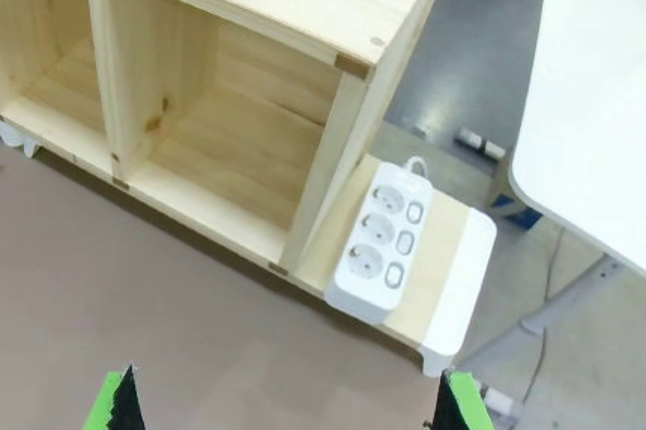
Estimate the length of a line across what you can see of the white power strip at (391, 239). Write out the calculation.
Physical span: about 7.0 cm
Edge pixels: (355, 224), (417, 250)
Span in pixels = sqrt((417 - 355)^2 + (250 - 224)^2) = 67 px
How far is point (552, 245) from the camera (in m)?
1.909
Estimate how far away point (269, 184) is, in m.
0.581
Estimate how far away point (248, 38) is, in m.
0.567
